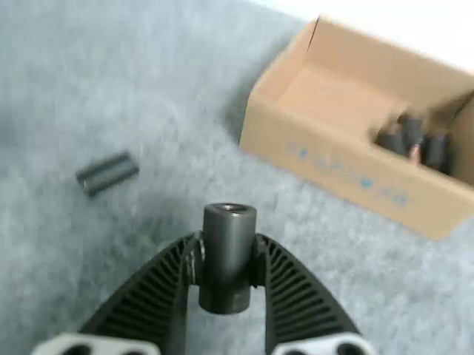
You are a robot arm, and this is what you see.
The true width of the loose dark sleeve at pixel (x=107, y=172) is 1.7 cm.
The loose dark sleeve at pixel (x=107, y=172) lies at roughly 20.4 cm from the camera.
